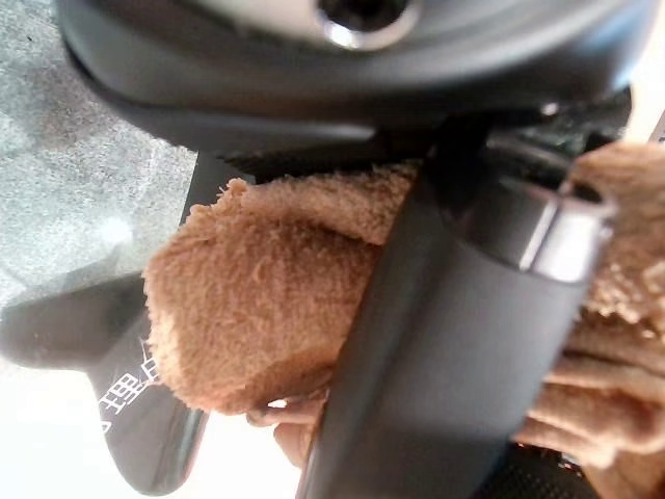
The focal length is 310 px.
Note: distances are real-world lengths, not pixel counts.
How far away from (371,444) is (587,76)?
0.082 metres

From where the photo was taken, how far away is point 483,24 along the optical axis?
0.042m

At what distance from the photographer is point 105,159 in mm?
449

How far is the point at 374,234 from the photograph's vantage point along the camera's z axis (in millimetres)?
75

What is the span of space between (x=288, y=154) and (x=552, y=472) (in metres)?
0.106

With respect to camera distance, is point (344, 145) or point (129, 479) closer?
point (344, 145)

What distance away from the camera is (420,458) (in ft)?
0.242

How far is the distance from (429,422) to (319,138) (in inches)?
2.54

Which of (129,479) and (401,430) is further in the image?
(129,479)

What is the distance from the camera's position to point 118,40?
0.045 metres

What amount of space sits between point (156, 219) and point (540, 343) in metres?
0.610

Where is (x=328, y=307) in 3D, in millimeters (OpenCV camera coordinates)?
(-5, 12, 81)

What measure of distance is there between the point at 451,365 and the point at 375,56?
0.056 metres

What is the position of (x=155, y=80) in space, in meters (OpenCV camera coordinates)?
(-0.031, -0.029, 0.051)

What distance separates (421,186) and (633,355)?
6.3cm

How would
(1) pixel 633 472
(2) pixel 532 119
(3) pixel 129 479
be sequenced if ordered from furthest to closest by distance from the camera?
(3) pixel 129 479 > (1) pixel 633 472 > (2) pixel 532 119

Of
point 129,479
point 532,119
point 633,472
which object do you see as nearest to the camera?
point 532,119

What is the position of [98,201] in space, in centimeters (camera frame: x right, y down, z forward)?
(-35.5, -8.7, 44.7)

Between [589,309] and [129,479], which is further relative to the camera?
[129,479]

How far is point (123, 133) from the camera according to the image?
466 mm

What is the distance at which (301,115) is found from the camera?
5.6 centimetres

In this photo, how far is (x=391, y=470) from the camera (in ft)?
0.245

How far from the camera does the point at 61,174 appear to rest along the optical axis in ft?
1.316
